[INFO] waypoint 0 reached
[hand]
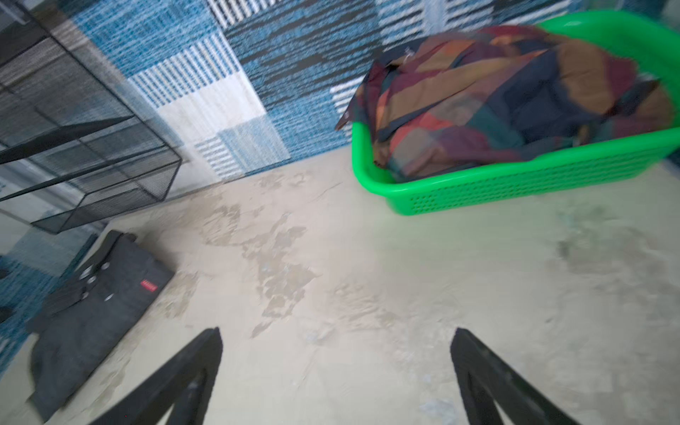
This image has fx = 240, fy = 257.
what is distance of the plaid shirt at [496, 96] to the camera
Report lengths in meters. Roughly 0.248 metres.
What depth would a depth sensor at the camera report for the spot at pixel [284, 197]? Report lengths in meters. Roughly 0.483 metres.
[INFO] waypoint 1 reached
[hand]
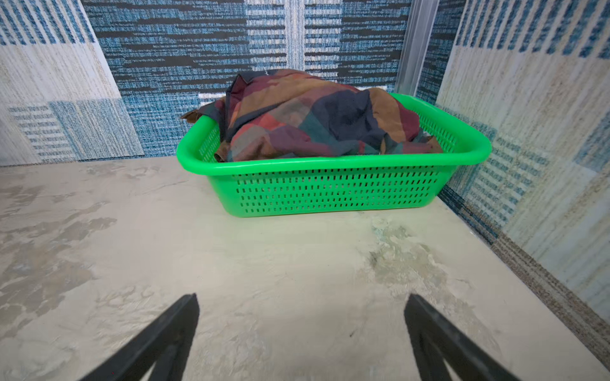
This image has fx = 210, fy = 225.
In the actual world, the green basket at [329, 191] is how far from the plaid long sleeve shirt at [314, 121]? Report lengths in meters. Roughly 0.080 metres.
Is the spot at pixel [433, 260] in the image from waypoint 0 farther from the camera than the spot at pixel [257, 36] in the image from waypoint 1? No.
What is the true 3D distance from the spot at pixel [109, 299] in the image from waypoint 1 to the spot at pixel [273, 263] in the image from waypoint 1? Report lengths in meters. Roughly 0.161 metres.
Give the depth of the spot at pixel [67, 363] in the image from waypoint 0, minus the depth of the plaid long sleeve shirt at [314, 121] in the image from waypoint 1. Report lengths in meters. 0.136 metres.
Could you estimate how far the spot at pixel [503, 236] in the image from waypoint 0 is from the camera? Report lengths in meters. Roughly 0.298 metres.
